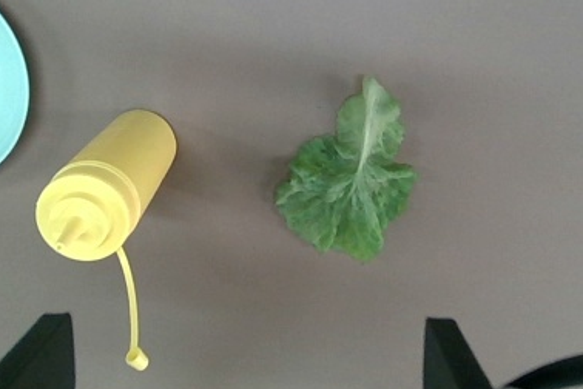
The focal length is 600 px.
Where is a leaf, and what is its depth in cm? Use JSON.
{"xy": [346, 187], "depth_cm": 53.9}
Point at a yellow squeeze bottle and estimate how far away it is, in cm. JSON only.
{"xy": [93, 204], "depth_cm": 37.3}
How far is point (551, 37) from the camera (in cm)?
51.8
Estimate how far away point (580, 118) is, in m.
0.536
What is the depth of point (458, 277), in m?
0.578
